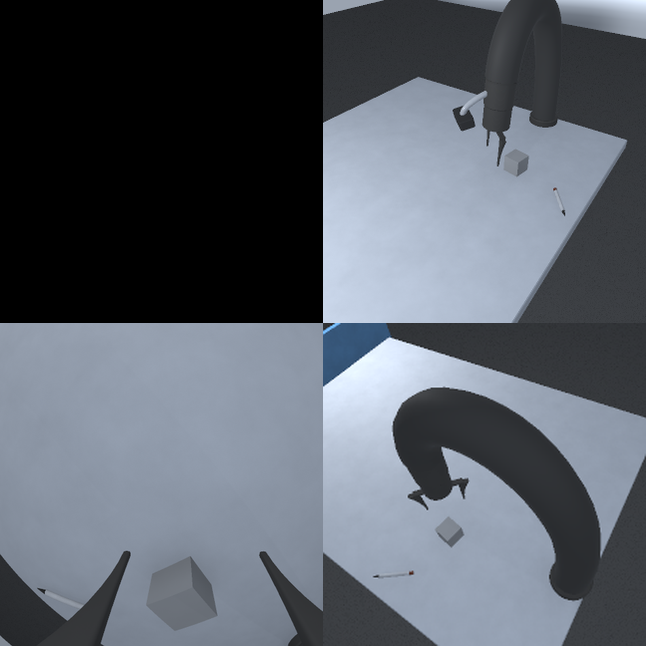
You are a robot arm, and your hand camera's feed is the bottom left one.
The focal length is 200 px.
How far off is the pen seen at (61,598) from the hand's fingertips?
0.205m
